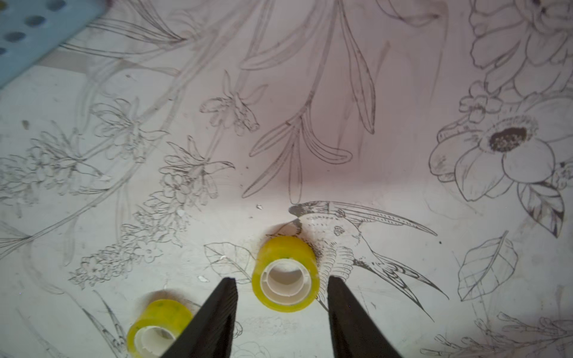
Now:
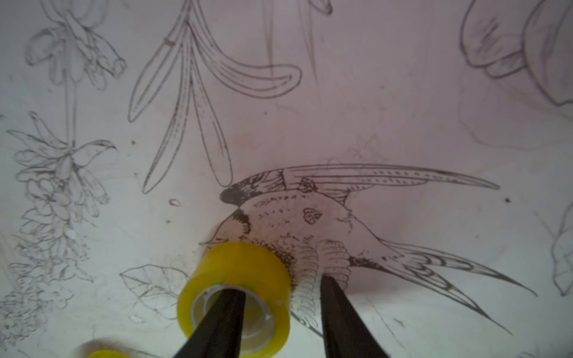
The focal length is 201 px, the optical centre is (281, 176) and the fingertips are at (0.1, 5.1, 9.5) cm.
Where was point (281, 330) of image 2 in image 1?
[312, 293]
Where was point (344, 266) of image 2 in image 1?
[349, 264]
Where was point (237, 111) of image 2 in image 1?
[313, 166]
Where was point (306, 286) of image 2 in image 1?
[324, 273]
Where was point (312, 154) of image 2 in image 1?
[347, 197]
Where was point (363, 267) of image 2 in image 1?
[360, 267]
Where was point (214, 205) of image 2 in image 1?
[283, 213]
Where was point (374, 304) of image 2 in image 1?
[362, 291]
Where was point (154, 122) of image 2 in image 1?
[264, 160]
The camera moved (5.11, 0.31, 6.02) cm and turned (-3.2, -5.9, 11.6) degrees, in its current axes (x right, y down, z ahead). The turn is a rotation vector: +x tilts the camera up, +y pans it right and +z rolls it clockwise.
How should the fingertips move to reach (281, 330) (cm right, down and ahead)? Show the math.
Same point in image 1: (312, 293)
Lens distortion: small
Corrected for the turn = (312, 293) rotated by (3.2, 5.9, -11.6) degrees = (354, 271)
Shift in x = 354 - 281 = 73 px
Pixels from centre = 354 - 281 = 73 px
Depth = (focal length * move right - pixels from centre * move ahead) / shift = (201 * 5.11 - 73 * 6.02) / 73 = (1027.11 - 439.46) / 73 = 587.65 / 73 = 8.0 cm
Right of the camera ~ 0.0 cm
Down from the camera ~ 5.7 cm
From the fingertips = (right, down, depth) - fingertips = (0.0, 5.7, 8.0) - (0.1, 5.1, 9.5) = (-0.1, 0.6, -1.5) cm
Between the fingers? yes
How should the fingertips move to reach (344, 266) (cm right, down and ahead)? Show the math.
Same point in image 1: (349, 264)
Lens distortion: small
Corrected for the turn = (349, 264) rotated by (3.2, 5.9, -11.6) degrees = (387, 237)
Shift in x = 387 - 344 = 43 px
Pixels from centre = 387 - 281 = 106 px
Depth = (focal length * move right - pixels from centre * move ahead) / shift = (201 * 5.11 - 106 * 6.02) / 43 = (1027.11 - 638.12) / 43 = 388.99 / 43 = 9.0 cm
Right of the camera ~ 2.8 cm
Down from the camera ~ 3.8 cm
From the fingertips = (right, down, depth) - fingertips = (2.8, 3.8, 9.0) - (0.1, 5.1, 9.5) = (2.7, -1.3, -0.5) cm
Between the fingers? maybe
